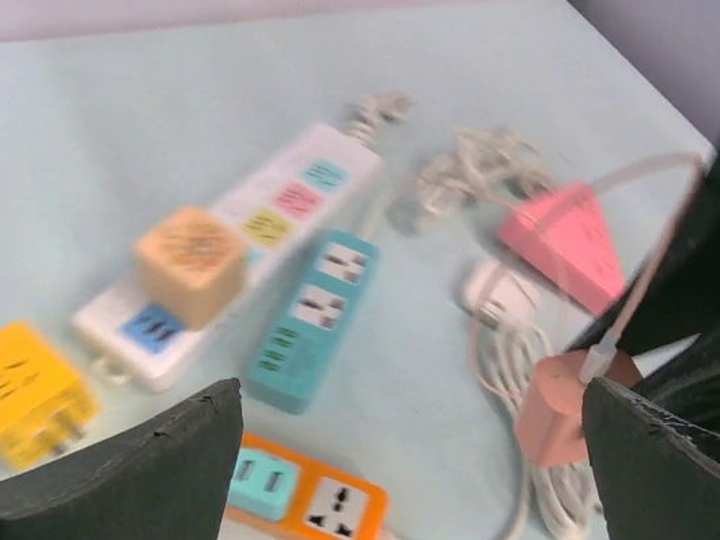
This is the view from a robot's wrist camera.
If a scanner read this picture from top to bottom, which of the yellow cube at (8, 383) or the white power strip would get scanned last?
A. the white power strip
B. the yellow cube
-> B.
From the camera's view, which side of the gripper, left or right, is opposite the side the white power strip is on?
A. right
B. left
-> A.
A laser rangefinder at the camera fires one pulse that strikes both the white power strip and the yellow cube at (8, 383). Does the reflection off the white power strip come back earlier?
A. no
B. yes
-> A.
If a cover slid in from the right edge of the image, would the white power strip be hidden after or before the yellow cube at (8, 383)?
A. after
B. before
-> B.
